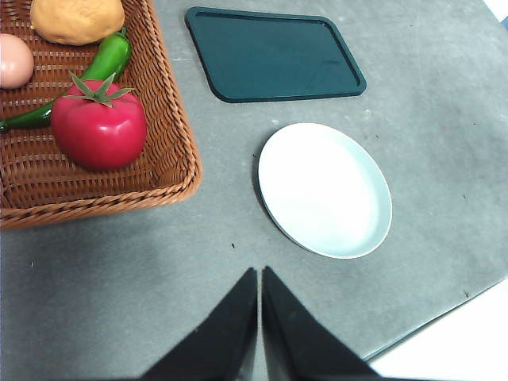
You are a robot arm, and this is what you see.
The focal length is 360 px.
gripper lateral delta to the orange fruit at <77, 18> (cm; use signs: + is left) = +18.4
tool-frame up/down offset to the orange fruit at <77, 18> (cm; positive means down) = -10.6
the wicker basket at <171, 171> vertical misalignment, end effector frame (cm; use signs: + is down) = +3.5
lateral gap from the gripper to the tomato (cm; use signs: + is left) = +13.2
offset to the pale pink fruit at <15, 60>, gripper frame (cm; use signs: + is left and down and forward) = (+22.8, -6.7, +25.1)
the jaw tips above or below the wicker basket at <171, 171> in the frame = below
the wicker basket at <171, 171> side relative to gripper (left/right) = left
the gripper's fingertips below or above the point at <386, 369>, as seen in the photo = above
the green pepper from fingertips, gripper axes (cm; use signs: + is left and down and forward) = (+16.5, -6.2, +29.0)
